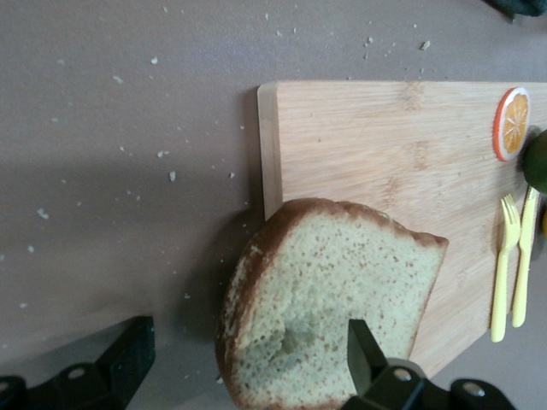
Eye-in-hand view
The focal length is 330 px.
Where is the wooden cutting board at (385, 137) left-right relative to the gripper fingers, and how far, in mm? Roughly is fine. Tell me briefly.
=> Estimate: 73 millimeters to the right.
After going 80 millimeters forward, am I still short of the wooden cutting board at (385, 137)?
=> no
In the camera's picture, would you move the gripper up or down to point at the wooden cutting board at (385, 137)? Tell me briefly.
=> Move up in the image.
